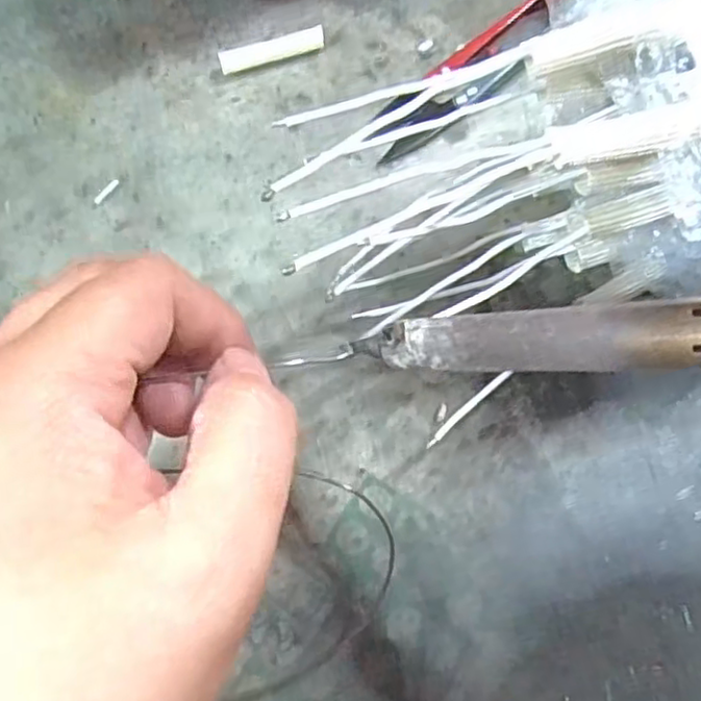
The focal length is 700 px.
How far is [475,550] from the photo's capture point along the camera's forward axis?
0.699 ft

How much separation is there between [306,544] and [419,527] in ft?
0.11

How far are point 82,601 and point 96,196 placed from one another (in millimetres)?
171

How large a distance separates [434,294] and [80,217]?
0.13 meters

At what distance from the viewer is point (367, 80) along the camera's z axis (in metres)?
0.27

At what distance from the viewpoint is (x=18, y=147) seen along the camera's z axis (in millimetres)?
257

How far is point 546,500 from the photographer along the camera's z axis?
0.22 m

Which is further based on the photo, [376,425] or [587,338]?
[376,425]

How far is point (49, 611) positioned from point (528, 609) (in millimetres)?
140

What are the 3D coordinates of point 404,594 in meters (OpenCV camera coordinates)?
(0.016, 0.072, 0.209)

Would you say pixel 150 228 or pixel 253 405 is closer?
pixel 253 405

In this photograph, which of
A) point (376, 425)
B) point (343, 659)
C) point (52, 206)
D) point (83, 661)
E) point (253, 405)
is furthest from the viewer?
point (52, 206)

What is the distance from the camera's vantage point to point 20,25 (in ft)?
0.90

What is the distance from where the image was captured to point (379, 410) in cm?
22.7

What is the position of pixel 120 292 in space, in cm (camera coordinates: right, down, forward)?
(-4.7, -1.2, 14.1)

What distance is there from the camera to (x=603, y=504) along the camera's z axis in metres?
0.22

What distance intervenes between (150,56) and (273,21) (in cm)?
5.1

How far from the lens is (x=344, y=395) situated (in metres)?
0.23

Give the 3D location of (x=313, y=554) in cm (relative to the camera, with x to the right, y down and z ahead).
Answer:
(-1.1, 6.1, 21.2)

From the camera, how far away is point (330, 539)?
8.41 inches

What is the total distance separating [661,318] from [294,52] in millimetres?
199

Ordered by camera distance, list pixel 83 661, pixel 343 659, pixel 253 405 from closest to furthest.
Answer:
1. pixel 83 661
2. pixel 253 405
3. pixel 343 659
